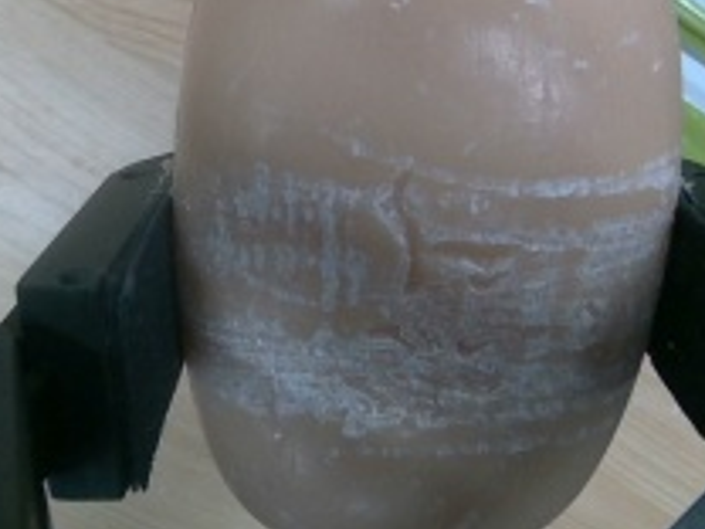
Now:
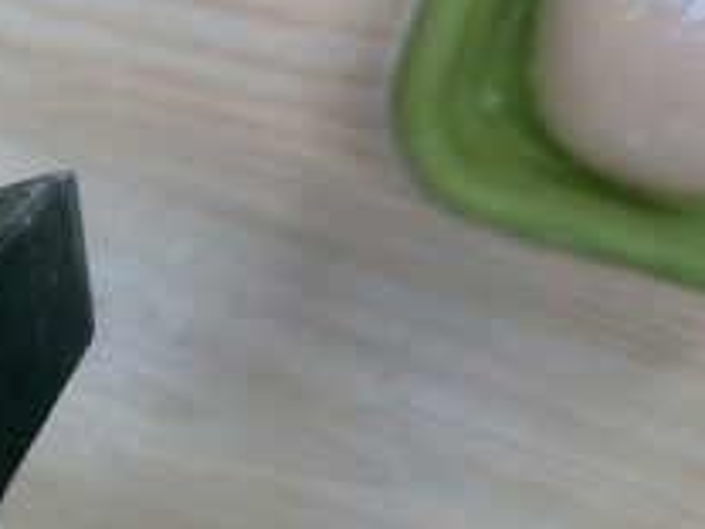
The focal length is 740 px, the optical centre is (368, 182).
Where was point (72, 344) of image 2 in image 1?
on the gripper
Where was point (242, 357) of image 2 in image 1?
hidden
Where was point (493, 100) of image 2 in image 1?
hidden
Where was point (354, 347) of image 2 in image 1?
hidden
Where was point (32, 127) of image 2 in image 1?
[123, 25]
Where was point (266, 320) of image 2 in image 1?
hidden
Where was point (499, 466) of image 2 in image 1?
hidden
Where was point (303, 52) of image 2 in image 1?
out of view
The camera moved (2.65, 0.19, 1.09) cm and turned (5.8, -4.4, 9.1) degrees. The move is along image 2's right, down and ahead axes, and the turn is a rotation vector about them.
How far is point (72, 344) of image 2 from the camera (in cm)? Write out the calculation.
Same point in image 1: it moves with the camera, so can't triangulate
Estimated depth ~ 9.3 cm
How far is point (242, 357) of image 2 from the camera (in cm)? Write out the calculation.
Same point in image 1: hidden, so can't triangulate
Estimated depth ~ 16.9 cm
